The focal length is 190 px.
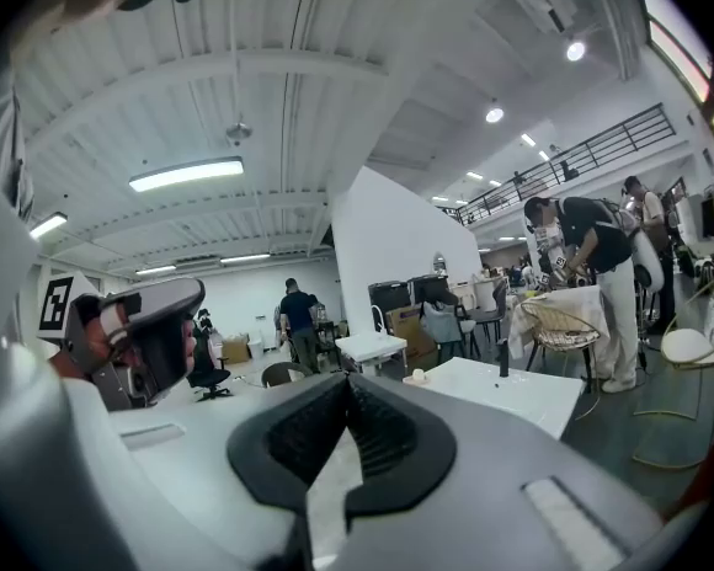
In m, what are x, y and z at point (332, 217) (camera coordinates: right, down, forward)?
(-0.324, -0.935, 2.435)

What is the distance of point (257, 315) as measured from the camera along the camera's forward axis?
4585 mm

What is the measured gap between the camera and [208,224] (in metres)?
2.695

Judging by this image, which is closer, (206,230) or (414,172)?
(206,230)

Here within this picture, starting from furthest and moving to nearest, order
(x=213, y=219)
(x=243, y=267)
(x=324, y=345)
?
(x=243, y=267) > (x=324, y=345) > (x=213, y=219)

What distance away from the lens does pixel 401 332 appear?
2.298 m

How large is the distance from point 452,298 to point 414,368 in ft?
3.610

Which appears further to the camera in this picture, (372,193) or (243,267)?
(243,267)

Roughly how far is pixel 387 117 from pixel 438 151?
6.655 metres

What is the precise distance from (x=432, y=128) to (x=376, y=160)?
7.598ft

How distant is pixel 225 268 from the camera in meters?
4.353

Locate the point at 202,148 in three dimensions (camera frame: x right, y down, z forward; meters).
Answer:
(-1.477, -1.330, 1.213)

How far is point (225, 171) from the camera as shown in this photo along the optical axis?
52.12 inches

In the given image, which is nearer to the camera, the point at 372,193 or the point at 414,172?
the point at 372,193

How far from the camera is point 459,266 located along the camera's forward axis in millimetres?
4080

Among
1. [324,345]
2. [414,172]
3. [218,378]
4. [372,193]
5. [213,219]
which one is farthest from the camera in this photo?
[414,172]

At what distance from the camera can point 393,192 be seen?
360.3 cm

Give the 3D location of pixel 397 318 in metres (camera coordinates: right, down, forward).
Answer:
(0.505, 0.411, 2.300)

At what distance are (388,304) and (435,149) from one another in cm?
676.8

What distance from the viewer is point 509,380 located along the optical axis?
651 millimetres

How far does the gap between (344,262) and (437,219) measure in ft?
9.518

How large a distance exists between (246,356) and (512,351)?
5.139 metres

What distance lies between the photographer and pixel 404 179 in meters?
7.306
